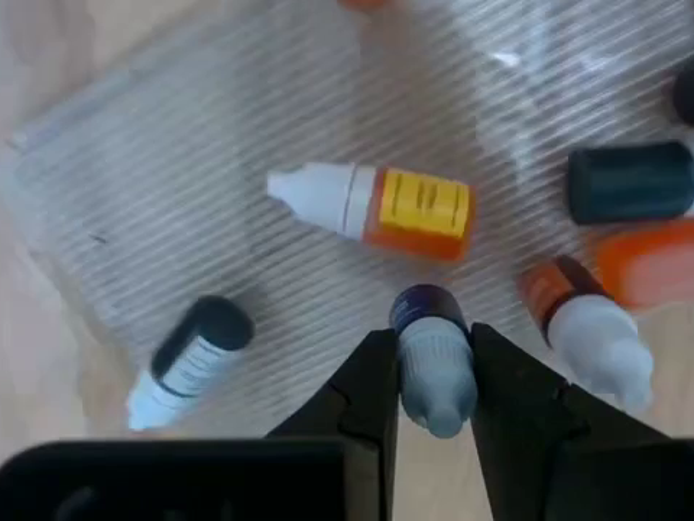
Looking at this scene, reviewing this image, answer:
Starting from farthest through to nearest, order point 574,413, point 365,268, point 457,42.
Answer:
point 365,268
point 457,42
point 574,413

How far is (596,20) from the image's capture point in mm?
103

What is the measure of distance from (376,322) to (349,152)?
4.8cm

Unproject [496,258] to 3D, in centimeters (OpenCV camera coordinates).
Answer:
(4.0, -0.1, 12.4)

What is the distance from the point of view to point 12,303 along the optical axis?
148 mm

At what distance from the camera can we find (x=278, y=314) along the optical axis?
0.450ft

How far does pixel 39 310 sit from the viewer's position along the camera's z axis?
147 mm

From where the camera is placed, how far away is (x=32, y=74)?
4.91 inches

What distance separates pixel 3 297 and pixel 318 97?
0.113 metres

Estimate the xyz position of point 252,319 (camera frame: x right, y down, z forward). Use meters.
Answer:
(-0.027, 0.017, 0.139)

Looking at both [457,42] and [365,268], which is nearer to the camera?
[457,42]

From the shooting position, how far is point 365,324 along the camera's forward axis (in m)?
0.134

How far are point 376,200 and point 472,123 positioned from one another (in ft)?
0.101

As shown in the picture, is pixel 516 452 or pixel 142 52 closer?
pixel 516 452

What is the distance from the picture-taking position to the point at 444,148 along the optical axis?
0.117 meters

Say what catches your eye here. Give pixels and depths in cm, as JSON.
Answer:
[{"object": "black-capped bottle", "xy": [188, 359], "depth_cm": 13.1}, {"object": "orange bottle", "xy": [693, 256], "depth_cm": 10.2}, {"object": "small bottle", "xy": [433, 361], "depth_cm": 8.4}, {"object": "yellow-labelled bottle", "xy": [379, 203], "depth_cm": 11.1}, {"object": "dark bottle", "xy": [673, 177], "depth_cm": 9.9}]

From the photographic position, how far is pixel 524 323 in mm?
127

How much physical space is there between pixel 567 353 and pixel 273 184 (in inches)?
3.27
